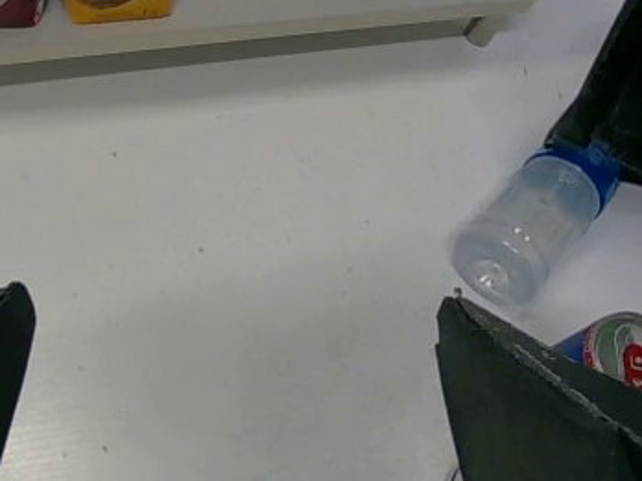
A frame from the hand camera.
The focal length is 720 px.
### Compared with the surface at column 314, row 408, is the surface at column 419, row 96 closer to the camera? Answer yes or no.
no

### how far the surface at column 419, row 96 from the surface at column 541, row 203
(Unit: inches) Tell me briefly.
It comes to 6.2 inches.

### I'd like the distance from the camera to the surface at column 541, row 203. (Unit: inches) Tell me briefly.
Depth: 18.8 inches.

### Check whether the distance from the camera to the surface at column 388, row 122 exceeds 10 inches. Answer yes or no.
yes

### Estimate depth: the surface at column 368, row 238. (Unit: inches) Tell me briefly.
I'd estimate 20.4 inches.

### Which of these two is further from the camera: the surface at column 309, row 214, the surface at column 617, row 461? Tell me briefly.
The farther one is the surface at column 309, row 214.

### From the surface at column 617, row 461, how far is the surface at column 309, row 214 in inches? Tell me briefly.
Just about 17.4 inches.

